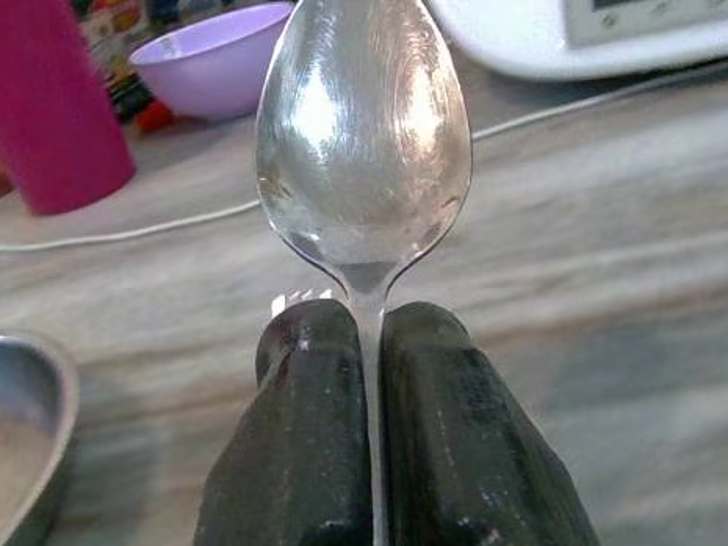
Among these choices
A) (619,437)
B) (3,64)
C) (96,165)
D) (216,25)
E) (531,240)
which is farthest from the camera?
(216,25)

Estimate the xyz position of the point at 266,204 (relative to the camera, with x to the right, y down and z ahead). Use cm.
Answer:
(-1.9, -1.3, 12.4)

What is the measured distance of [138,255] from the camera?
13.68 inches

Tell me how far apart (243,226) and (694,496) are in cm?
25.4

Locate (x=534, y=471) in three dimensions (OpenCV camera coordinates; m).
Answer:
(0.017, 0.019, 0.062)

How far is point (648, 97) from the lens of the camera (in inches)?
13.71

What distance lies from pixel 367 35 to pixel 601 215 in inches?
6.69

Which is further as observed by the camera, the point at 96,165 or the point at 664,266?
the point at 96,165

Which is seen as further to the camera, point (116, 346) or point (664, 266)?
point (116, 346)

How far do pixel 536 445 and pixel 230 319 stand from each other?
0.212 meters

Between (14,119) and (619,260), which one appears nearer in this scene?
(619,260)

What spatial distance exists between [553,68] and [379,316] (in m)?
0.273

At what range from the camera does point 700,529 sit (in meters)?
0.142

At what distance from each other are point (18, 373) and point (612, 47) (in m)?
0.314

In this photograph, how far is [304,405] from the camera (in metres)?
0.069

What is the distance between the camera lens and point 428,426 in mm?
66

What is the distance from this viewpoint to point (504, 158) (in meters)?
0.331

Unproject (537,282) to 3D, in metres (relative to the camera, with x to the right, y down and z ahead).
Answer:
(0.063, 0.004, 0.235)

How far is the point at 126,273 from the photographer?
0.334 m

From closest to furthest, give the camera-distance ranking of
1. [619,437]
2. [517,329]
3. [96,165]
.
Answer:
[619,437], [517,329], [96,165]

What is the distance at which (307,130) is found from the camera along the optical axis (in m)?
0.123

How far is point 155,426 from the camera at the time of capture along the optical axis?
21.5 centimetres

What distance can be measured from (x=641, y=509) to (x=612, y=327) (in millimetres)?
69
